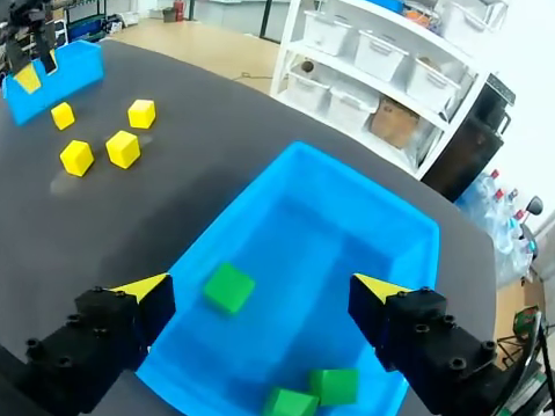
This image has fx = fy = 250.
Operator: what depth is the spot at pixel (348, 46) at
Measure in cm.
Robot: About 124.5cm from the camera.
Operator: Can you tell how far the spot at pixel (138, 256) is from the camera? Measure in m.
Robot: 0.199m from the camera.
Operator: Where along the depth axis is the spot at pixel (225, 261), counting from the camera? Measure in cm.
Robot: Close to 21.0cm.
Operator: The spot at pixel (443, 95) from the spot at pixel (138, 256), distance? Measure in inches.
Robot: Straight line: 56.0in.
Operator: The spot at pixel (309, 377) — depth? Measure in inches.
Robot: Its depth is about 6.5in.
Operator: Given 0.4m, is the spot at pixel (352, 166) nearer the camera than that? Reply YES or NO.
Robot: YES
